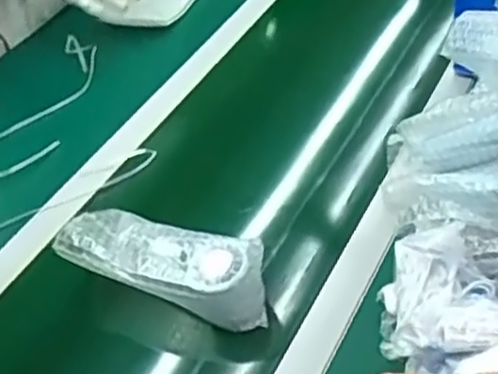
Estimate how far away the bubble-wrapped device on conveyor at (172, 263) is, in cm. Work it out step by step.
Opposite edges: (51, 246), (264, 290)
Real size ≈ 20.8 cm
Size in the image = √((264 - 51)² + (290 - 246)²) = 217 px
Focal length ≈ 710 px
Distance = focal length · real size / size in the image = 710 · 20.8 / 217 = 68.1 cm
